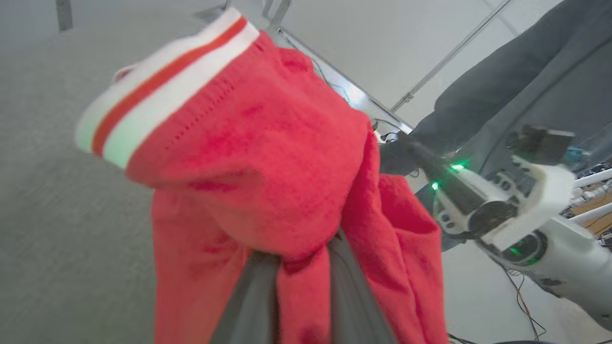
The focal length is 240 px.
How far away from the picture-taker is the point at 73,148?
7.18 inches

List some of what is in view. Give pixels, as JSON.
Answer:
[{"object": "garment", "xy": [268, 172]}]

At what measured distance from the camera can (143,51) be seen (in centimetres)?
29.4
